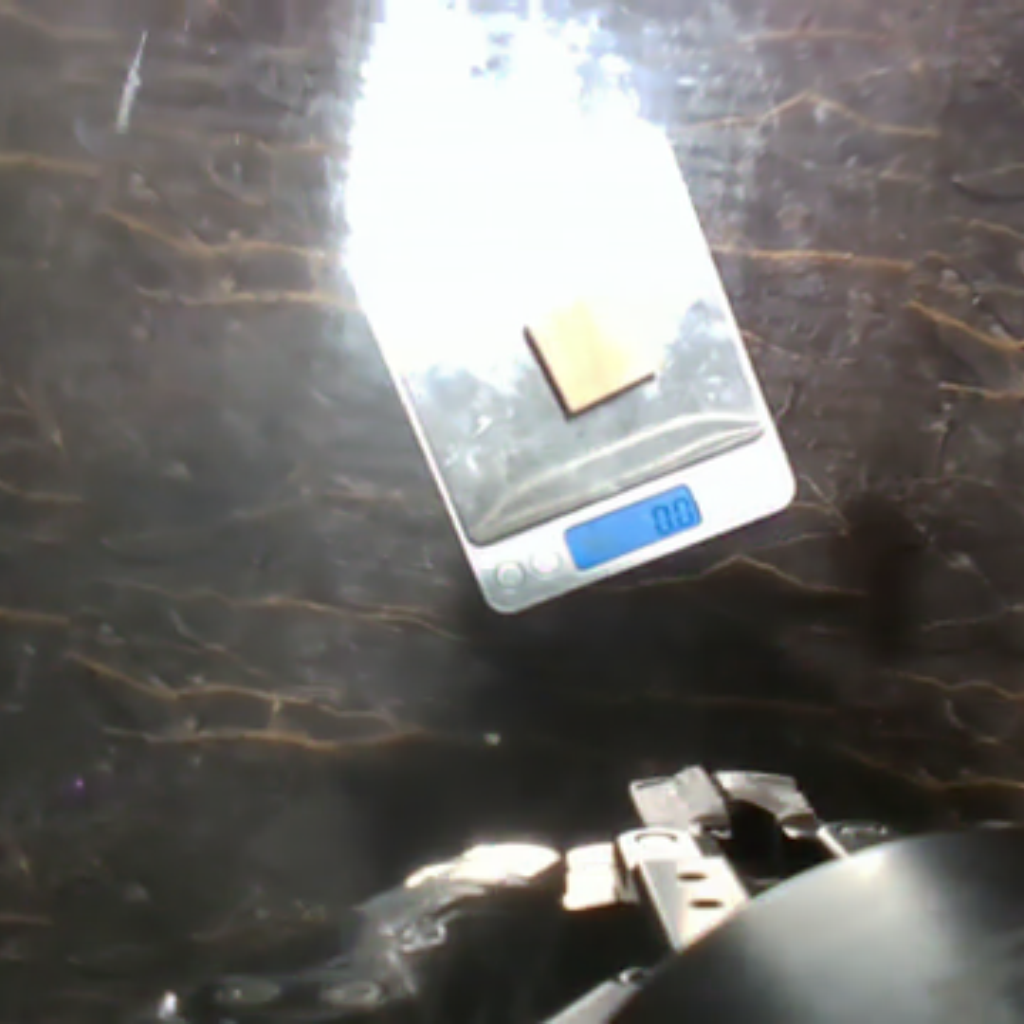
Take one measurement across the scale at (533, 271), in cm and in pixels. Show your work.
Physical size ≈ 10.7 cm
Edge pixels: (377, 339), (696, 217)
Size in the image = √((696 - 377)² + (339 - 217)²) = 342 px
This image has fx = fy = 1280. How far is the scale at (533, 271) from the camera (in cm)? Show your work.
Distance = focal length × physical size / size in the image = 1280 × 10.7 / 342 = 40.0 cm
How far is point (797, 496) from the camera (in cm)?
41.7
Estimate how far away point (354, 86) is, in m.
0.403
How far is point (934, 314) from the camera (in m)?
0.409
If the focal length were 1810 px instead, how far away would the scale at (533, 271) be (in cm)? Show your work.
Distance = focal length × physical size / size in the image = 1810 × 10.7 / 342 = 56.6 cm
